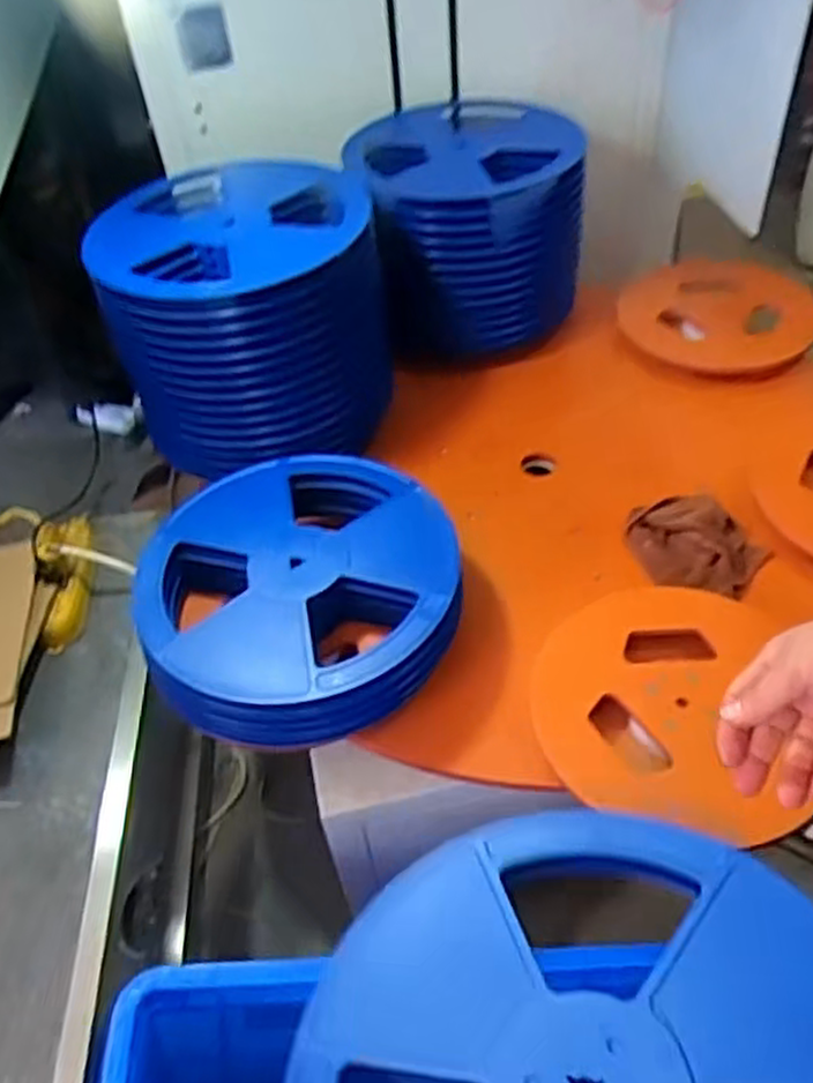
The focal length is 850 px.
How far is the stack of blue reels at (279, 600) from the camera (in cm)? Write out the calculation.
Edges: (133, 600), (462, 600)
Physical span ≈ 33.6 cm
Apparent span = 462 − 133 = 329 px
Distance = focal length × physical span ÷ apparent span = 850 × 33.6 ÷ 329 = 86.8 cm
